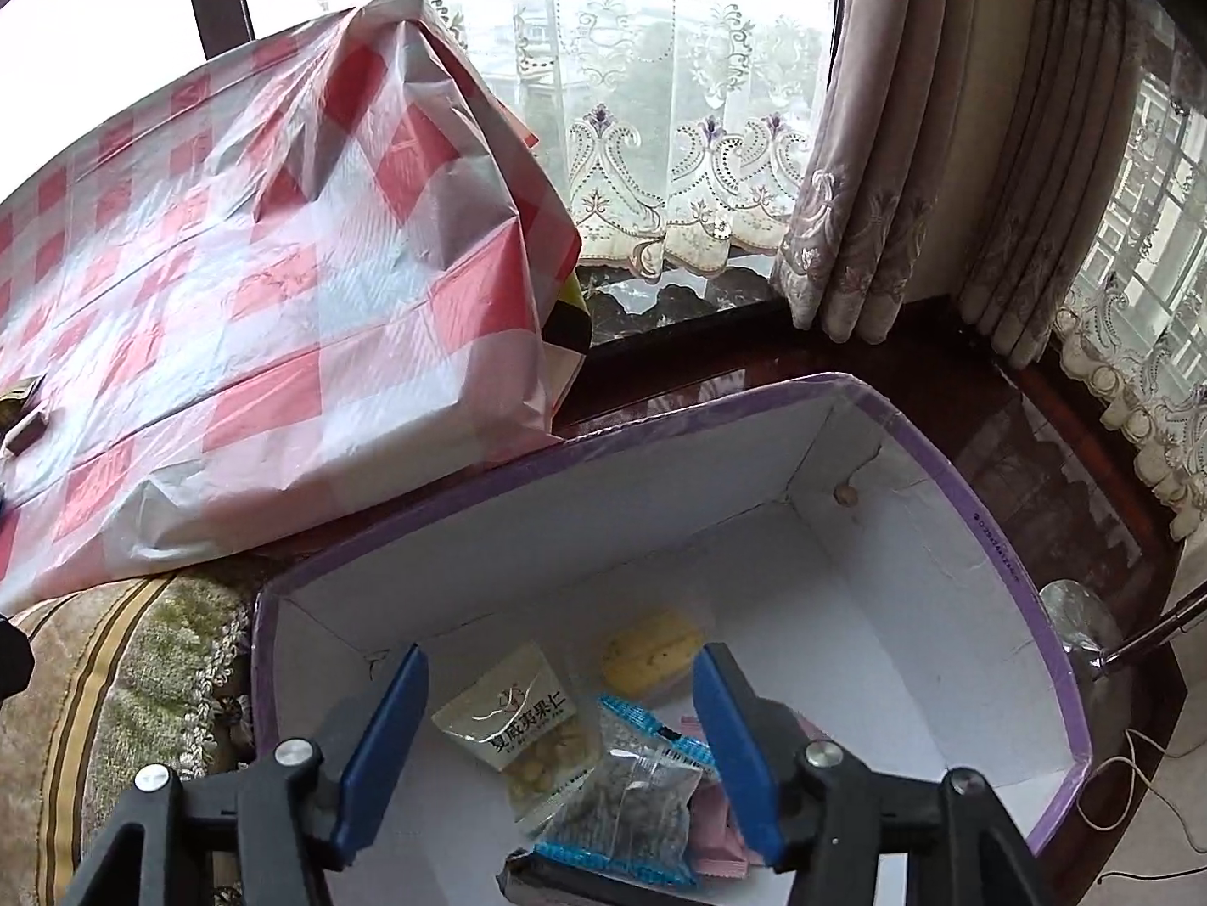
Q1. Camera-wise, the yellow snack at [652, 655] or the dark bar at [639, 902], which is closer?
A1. the dark bar

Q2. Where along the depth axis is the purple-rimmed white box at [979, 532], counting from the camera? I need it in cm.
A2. The camera is 19.2 cm from the purple-rimmed white box at [979, 532].

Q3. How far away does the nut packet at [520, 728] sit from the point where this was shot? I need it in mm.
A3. The camera is 249 mm from the nut packet at [520, 728].

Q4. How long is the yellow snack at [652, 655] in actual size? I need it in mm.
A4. I'd put the yellow snack at [652, 655] at 56 mm.

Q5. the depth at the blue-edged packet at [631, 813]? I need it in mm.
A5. The blue-edged packet at [631, 813] sits about 208 mm away.

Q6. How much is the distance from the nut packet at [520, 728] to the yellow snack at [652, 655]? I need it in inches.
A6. 3.1 in or so.

